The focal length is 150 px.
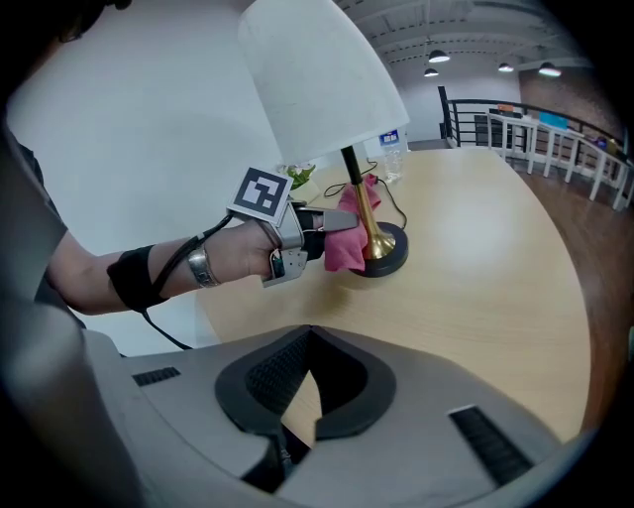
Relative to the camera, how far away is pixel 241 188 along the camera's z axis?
0.525 ft

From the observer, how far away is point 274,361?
66 mm

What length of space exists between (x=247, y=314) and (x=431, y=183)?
633mm

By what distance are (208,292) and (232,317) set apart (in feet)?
0.746

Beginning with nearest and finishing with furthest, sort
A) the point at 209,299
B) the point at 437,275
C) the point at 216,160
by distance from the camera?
1. the point at 437,275
2. the point at 209,299
3. the point at 216,160

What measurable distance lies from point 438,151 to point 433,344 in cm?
80.9

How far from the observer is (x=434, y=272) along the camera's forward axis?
0.205 m

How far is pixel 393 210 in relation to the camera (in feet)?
1.160

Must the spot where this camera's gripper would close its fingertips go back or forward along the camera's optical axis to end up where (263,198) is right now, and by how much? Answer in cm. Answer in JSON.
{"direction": "forward", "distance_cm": 6.0}

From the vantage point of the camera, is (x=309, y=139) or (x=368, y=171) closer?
(x=309, y=139)

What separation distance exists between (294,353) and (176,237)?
2.072 ft

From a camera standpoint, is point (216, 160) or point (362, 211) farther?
point (216, 160)

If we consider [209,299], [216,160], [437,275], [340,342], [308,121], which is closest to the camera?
[340,342]

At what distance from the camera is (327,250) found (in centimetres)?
24.8

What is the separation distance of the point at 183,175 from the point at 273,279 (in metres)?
0.600

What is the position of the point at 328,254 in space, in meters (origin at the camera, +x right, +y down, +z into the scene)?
(0.024, 0.010, 0.249)

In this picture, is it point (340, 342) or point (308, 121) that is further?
point (308, 121)

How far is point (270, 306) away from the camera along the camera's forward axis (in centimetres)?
30.2

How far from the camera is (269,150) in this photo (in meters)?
0.699

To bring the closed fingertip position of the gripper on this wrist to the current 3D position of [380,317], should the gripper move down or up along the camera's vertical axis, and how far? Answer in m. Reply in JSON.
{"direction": "down", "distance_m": 0.050}

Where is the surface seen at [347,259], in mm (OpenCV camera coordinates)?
(53, 17, 233)

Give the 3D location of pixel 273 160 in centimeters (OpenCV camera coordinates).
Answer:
(-21.8, -48.3, 72.8)

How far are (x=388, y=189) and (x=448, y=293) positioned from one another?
0.374 metres

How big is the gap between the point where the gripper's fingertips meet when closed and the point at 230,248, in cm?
13.4

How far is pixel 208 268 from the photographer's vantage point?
0.550 feet

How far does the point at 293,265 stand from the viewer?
20.5 cm

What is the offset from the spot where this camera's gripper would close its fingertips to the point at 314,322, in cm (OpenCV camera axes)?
(0.8, 7.3, 12.9)
